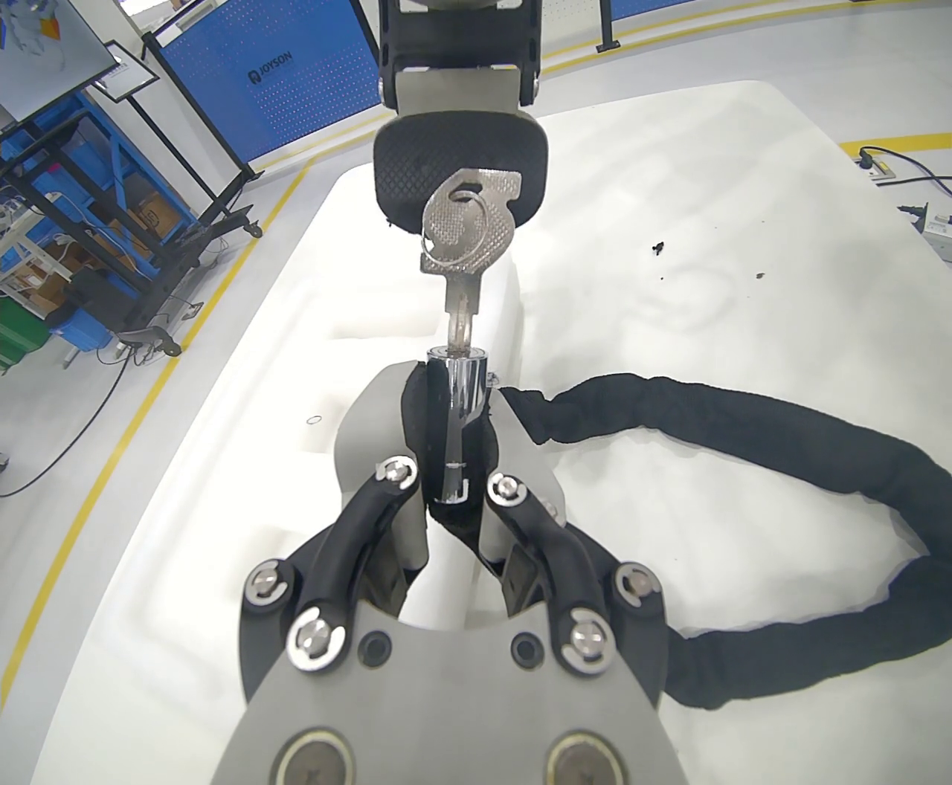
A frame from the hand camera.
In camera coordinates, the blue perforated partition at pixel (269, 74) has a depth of 96.7 inches.
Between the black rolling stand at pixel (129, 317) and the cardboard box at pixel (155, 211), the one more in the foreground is the black rolling stand.
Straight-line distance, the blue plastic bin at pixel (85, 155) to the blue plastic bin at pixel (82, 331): 41.5 inches.
